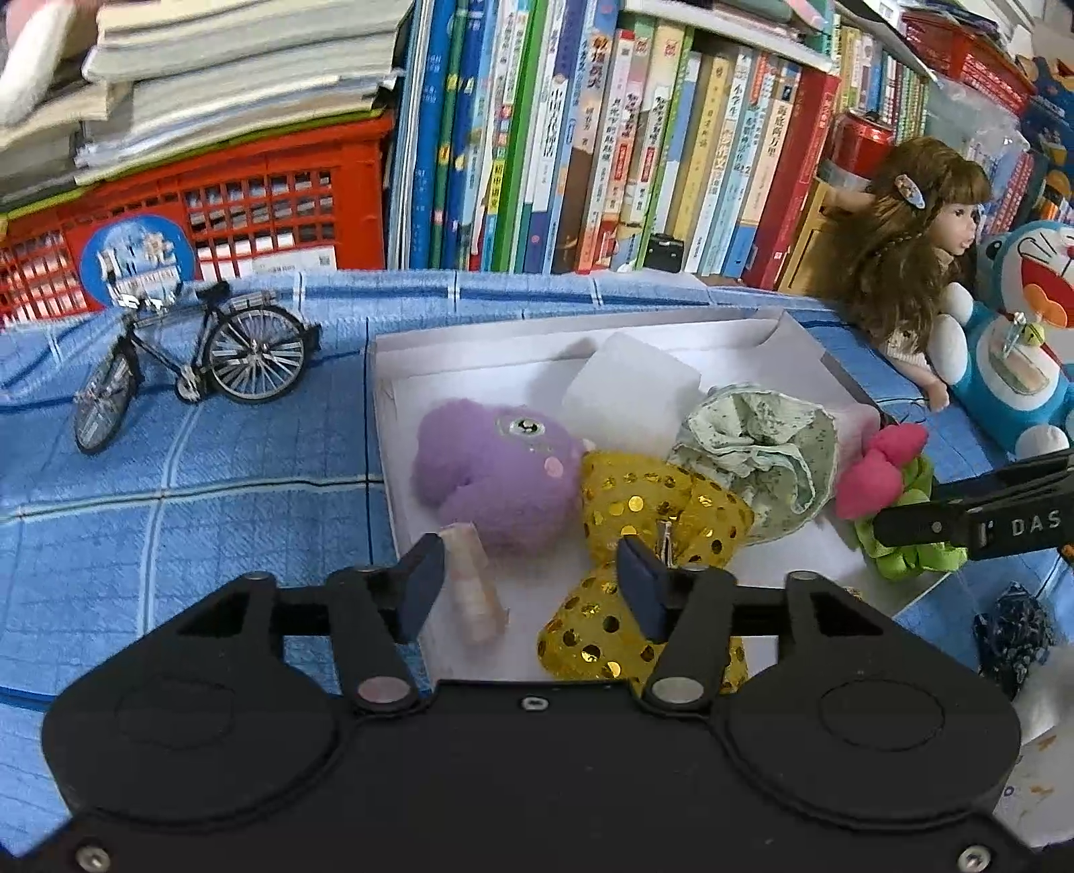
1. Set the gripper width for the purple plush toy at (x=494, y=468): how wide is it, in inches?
About 3 in.
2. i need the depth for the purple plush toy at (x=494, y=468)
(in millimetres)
About 207 mm.
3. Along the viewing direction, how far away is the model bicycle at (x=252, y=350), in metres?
About 0.27 m.
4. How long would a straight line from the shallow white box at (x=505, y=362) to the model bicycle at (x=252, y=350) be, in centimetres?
About 15 cm.
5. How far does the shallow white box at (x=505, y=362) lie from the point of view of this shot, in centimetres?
About 29 cm.
